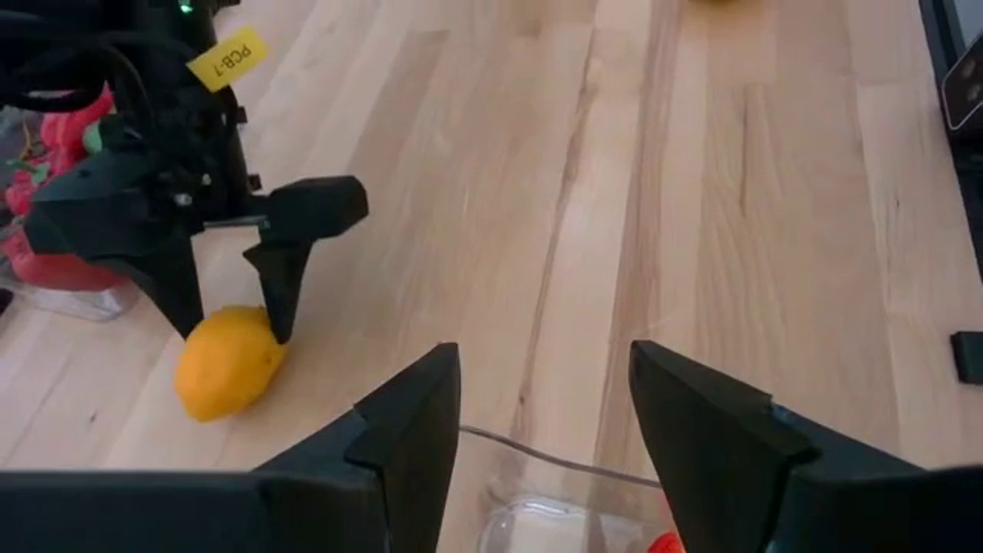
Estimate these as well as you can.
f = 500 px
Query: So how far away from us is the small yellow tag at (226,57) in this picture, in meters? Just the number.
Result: 0.260
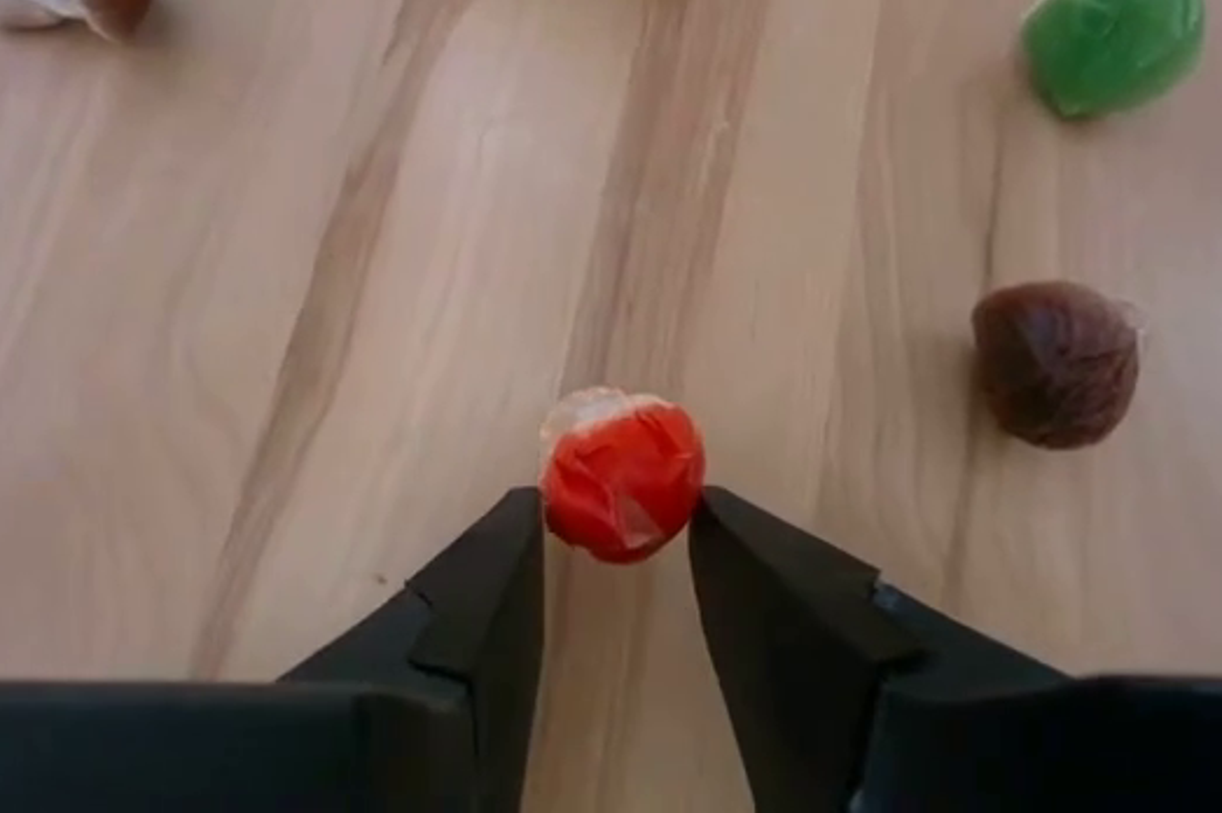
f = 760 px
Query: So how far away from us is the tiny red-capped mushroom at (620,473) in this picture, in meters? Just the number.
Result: 0.096
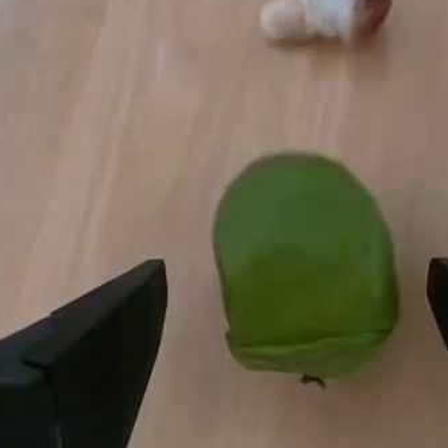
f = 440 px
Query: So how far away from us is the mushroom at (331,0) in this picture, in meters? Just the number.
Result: 0.119
